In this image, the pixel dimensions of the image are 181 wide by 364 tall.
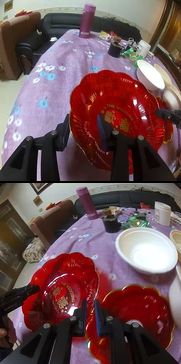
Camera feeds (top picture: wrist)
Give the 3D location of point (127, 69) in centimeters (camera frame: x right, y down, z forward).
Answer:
(15.1, -8.5, 31.9)

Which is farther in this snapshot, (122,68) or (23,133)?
(122,68)

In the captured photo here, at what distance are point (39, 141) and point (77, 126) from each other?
0.188ft

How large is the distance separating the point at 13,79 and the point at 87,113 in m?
1.466

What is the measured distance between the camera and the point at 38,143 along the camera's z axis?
6.0cm

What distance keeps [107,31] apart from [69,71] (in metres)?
1.354

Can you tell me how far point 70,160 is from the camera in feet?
0.352

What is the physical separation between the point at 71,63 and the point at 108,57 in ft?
0.568

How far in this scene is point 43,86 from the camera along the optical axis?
178 mm

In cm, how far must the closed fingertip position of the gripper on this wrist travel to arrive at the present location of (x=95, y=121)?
2.9

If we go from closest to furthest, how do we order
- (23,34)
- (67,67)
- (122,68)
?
(67,67) < (122,68) < (23,34)

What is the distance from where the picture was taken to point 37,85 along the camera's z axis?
176 mm

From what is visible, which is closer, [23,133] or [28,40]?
[23,133]

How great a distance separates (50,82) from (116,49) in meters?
0.299

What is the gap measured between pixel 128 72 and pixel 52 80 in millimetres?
277

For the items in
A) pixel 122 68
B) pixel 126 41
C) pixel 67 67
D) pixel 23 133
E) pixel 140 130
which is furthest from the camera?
pixel 126 41

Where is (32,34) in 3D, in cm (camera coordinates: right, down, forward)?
(-87.4, -88.8, 88.9)

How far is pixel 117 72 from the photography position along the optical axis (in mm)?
193

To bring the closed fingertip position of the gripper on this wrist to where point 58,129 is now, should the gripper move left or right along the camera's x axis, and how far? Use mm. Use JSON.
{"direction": "left", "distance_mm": 25}

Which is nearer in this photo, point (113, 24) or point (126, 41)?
point (126, 41)

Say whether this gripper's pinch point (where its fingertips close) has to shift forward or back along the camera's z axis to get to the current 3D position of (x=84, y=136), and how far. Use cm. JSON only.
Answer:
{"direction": "back", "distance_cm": 2.1}

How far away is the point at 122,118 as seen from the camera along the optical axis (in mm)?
169

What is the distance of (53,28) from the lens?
1.022 metres

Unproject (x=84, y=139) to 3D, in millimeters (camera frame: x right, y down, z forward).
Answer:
(-7, 67, 103)

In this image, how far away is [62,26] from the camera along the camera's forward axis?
3.403 ft

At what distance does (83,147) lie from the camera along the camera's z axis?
0.289ft

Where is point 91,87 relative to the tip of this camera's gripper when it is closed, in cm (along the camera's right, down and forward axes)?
(1.1, -4.6, 3.8)
